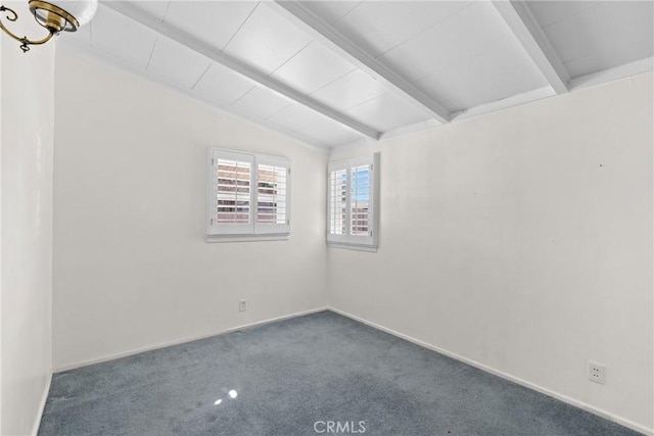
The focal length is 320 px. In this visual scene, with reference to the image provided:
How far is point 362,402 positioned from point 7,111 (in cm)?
231

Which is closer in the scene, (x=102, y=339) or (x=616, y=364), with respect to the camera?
(x=616, y=364)

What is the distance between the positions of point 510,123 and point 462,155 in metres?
0.43

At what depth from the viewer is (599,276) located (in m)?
1.99

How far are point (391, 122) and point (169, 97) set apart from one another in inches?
83.3

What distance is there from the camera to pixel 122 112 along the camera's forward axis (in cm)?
272

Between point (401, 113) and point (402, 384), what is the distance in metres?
2.25

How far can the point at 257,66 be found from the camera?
2451mm

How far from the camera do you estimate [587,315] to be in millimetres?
2033

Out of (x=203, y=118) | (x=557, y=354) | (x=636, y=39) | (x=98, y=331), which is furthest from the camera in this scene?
(x=203, y=118)

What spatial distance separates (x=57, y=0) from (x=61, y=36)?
2017 mm

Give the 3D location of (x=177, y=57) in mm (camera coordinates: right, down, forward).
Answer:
(-1159, -1242, 2473)

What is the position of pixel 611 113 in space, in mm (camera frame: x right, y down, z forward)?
(1731, -634, 1942)

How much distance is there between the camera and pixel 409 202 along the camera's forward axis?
125 inches

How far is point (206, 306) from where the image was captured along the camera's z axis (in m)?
3.20

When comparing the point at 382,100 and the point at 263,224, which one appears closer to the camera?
the point at 382,100

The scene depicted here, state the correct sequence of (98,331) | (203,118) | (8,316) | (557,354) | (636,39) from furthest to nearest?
(203,118)
(98,331)
(557,354)
(636,39)
(8,316)

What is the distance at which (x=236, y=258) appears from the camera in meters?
3.39

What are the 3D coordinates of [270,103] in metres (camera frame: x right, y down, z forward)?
(-0.54, -1.09, 3.05)

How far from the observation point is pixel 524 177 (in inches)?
91.5

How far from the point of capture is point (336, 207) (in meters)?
3.96

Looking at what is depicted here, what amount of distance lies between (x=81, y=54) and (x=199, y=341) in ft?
8.72

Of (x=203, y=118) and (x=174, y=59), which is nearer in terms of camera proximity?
(x=174, y=59)
